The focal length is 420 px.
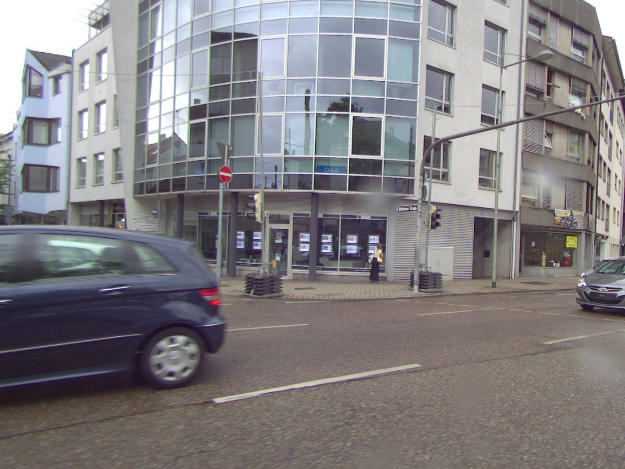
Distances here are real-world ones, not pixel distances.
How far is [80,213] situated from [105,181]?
6.75 meters

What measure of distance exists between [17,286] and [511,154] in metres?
21.9

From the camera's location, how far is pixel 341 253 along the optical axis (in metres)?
17.7

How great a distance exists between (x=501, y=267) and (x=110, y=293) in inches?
840

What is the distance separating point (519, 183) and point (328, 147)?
1131 cm

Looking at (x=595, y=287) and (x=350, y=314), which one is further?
(x=595, y=287)

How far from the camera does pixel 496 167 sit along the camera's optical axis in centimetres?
1671

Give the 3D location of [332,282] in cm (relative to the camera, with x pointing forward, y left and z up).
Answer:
(1558, -77, -171)

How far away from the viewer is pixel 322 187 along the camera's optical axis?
661 inches

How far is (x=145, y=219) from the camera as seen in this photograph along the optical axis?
23.6 metres

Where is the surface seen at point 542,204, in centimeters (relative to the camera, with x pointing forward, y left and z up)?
(2281, -1309, 166)

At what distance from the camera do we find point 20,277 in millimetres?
4171

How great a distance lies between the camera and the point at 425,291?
14.0 m

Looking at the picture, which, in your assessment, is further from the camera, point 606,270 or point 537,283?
point 537,283

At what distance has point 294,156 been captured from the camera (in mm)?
17187

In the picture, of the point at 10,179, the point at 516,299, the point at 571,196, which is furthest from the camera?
the point at 10,179

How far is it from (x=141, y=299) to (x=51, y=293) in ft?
2.37

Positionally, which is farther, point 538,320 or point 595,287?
point 595,287

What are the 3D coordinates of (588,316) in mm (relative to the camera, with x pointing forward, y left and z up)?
(8794, -6142, -1751)

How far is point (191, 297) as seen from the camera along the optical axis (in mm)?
4506

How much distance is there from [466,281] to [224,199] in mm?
11239

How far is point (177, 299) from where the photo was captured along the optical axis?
4.45 meters

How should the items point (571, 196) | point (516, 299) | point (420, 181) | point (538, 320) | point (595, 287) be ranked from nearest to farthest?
point (538, 320)
point (595, 287)
point (516, 299)
point (420, 181)
point (571, 196)
